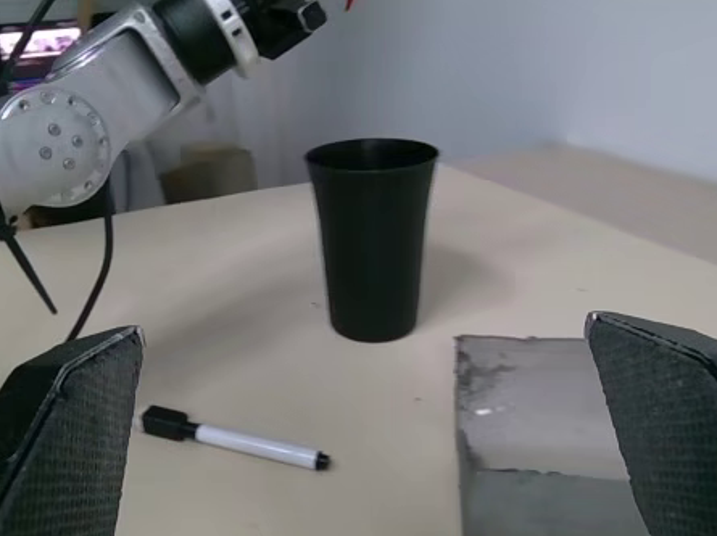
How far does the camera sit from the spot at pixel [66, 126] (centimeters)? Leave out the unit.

28.8

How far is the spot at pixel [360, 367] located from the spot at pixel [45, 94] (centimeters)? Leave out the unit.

22.1

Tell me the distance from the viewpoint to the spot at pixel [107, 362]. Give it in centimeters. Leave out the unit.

8.1

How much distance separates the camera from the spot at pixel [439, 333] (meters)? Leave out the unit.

0.416

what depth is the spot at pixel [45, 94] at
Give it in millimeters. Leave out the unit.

285

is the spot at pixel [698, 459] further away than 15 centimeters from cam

No

